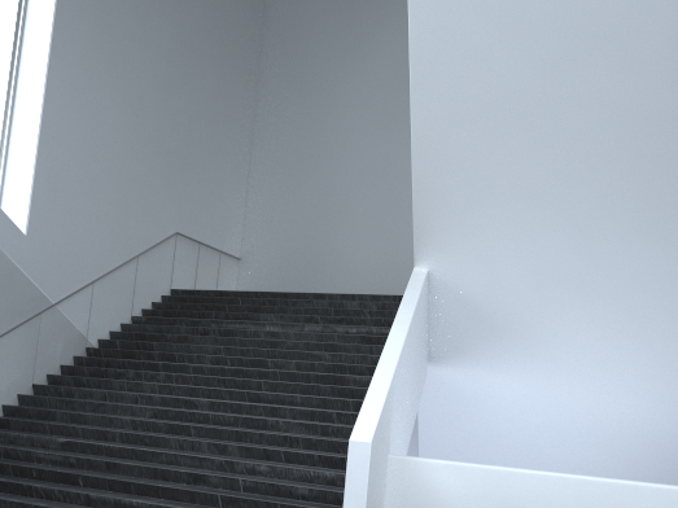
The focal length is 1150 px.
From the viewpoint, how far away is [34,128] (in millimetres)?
17528

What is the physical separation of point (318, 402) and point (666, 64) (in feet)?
20.8

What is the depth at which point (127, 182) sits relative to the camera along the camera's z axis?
20299 millimetres

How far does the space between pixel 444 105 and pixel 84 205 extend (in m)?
7.16

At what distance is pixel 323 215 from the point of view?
80.4ft

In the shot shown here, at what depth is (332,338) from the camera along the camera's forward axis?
17.9 m

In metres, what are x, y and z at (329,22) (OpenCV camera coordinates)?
(-0.19, -5.07, 25.28)

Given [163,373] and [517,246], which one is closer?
[517,246]

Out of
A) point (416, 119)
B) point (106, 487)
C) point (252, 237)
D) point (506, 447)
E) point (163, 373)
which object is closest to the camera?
point (106, 487)

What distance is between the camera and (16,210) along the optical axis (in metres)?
17.4

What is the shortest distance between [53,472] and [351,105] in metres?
12.6

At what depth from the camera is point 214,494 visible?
12.8 m

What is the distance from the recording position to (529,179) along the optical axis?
14.4 meters

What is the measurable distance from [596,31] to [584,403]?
21.7 ft

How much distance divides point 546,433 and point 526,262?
3.79 meters

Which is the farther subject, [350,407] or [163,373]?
[163,373]

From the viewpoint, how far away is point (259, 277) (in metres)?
25.2

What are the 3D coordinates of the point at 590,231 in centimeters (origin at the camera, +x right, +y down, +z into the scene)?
(316, -28, 1436)

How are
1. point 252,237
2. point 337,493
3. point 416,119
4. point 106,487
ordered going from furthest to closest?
1. point 252,237
2. point 416,119
3. point 106,487
4. point 337,493

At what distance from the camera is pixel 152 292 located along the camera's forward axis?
2143 centimetres

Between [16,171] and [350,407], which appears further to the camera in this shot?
[16,171]

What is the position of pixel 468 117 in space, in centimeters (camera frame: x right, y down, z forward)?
(161, -170, 1429)

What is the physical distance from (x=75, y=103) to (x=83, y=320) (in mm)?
3551
